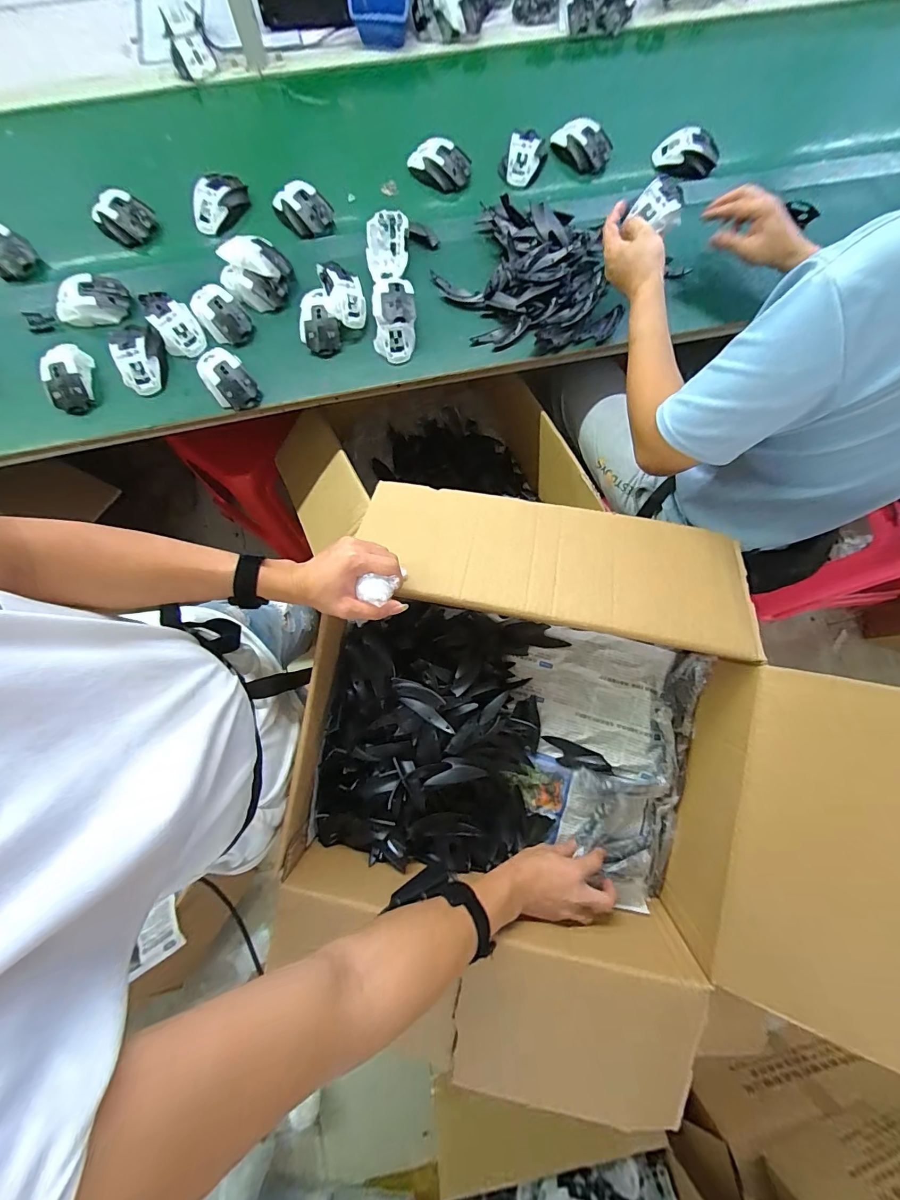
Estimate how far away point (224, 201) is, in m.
0.711
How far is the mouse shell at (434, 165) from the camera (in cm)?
76.6
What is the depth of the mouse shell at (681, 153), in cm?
78.6
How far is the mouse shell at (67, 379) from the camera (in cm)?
65.8
